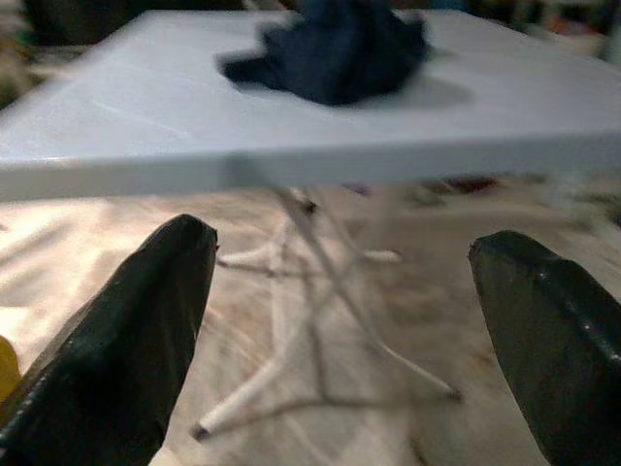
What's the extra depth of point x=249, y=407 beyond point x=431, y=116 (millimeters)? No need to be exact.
501

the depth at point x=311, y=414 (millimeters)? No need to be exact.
867

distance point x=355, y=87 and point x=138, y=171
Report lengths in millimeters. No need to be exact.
221

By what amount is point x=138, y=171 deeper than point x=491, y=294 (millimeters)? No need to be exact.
240

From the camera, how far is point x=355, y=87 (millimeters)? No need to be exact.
390

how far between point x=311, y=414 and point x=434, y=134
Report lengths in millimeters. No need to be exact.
723

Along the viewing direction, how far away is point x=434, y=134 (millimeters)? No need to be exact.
341

